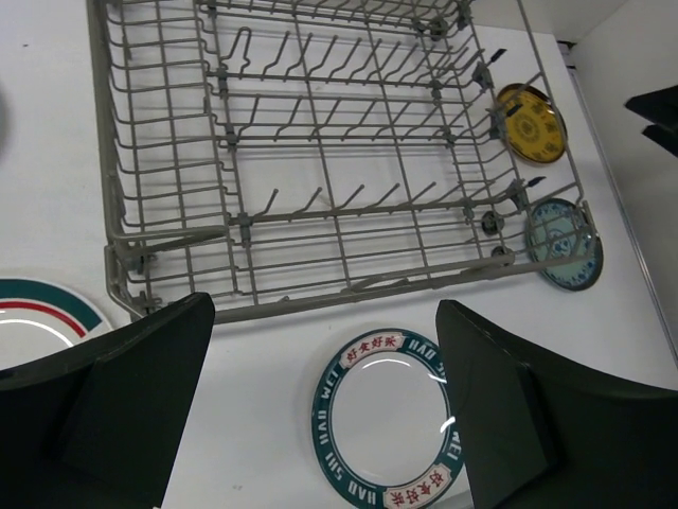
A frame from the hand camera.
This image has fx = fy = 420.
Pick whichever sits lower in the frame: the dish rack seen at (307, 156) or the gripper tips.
the gripper tips
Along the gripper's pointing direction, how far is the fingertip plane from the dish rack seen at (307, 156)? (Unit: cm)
approximately 35.4 cm
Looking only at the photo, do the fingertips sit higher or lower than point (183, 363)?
higher
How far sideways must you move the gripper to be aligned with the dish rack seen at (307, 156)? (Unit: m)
left: 0.037 m
